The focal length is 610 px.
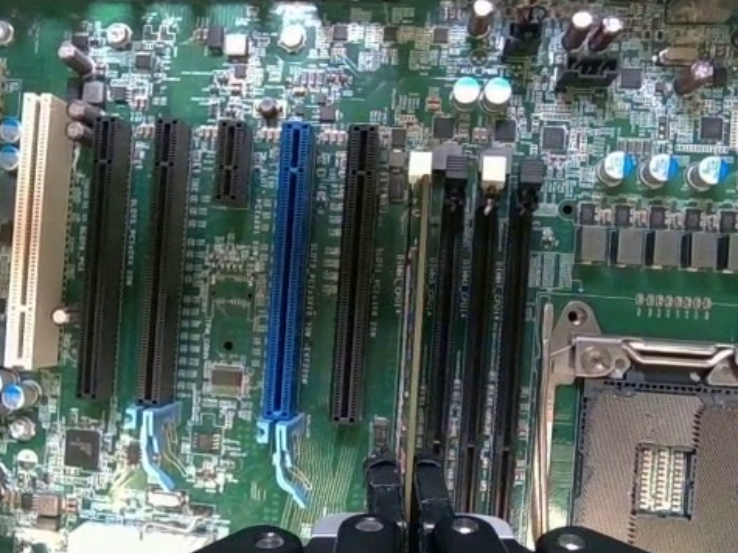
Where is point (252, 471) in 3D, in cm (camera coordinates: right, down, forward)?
(-3.7, 6.2, 19.1)

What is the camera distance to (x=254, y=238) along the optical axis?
0.20 m

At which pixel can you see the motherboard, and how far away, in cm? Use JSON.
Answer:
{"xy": [230, 390], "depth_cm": 19.3}

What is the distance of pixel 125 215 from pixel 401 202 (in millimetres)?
89

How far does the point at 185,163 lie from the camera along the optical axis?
0.19m

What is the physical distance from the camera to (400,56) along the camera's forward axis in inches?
7.69

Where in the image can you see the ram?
[412, 328]

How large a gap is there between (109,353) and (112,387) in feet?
0.04

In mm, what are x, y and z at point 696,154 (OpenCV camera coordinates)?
(98, -36, 186)

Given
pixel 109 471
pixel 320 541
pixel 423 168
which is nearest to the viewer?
pixel 320 541

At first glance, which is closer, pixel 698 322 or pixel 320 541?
pixel 320 541

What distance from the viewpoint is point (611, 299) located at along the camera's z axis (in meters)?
0.18

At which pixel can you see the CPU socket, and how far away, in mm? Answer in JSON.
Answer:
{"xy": [665, 452], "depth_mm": 180}

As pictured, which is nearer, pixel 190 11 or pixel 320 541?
pixel 320 541

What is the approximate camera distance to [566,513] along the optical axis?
181 millimetres

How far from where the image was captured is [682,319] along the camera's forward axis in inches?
7.20

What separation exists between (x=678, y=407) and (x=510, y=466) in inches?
2.06

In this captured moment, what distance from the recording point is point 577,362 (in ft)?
0.59

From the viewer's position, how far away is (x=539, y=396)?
183 mm

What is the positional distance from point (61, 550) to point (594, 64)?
0.23 metres
